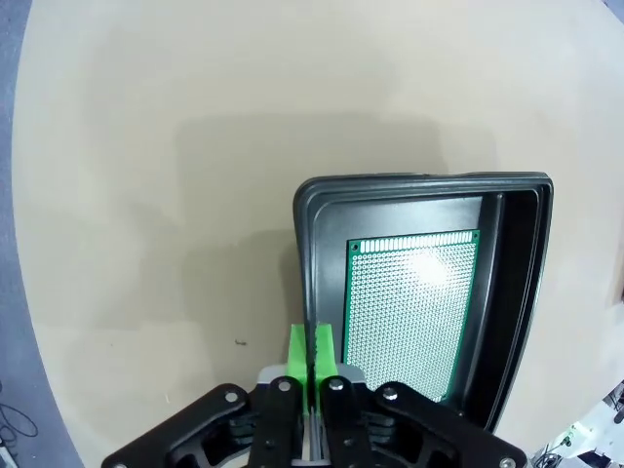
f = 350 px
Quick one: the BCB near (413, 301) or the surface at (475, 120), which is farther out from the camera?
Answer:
the surface at (475, 120)
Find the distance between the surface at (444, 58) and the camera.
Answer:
approx. 0.175 metres
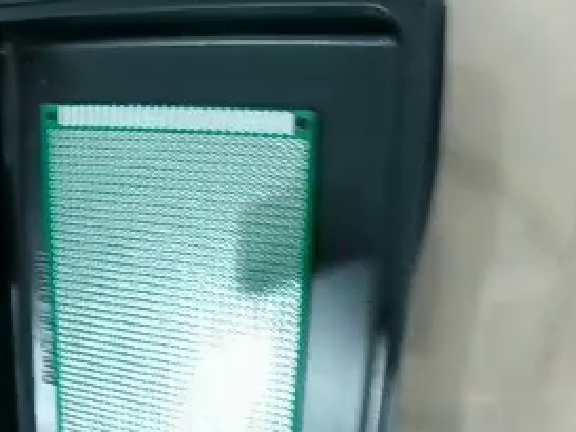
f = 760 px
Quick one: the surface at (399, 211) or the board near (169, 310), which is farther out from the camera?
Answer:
the board near (169, 310)
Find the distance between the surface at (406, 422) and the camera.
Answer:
approx. 0.195 metres
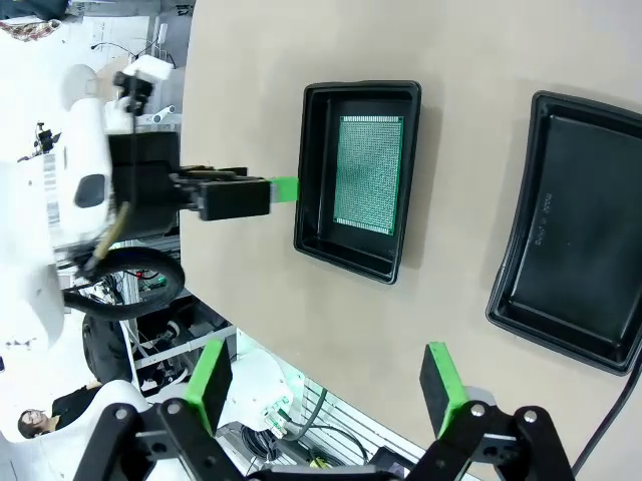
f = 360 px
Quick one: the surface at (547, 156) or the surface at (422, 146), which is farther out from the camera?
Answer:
the surface at (422, 146)
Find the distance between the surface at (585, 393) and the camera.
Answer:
approx. 0.242 metres
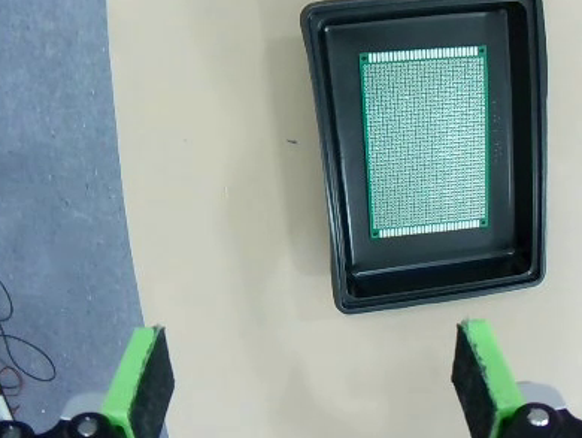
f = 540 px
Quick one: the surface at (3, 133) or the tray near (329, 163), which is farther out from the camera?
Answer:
the surface at (3, 133)
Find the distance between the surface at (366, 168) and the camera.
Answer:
approx. 0.330 metres
